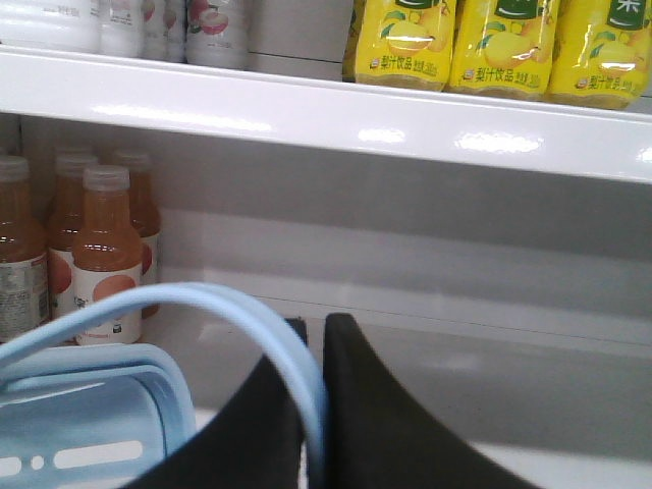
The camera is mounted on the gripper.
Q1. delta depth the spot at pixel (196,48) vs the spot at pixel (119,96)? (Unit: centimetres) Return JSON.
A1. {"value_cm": 22.6}

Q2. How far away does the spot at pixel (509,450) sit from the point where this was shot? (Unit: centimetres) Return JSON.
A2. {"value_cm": 46.5}

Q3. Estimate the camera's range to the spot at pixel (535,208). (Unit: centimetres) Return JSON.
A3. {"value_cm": 61.5}

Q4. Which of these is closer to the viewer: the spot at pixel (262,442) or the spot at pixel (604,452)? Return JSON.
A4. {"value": "spot at pixel (262,442)"}

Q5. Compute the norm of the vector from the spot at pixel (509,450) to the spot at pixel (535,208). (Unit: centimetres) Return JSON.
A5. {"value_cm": 28.6}

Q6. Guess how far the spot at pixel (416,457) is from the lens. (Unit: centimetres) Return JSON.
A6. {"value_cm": 6.4}

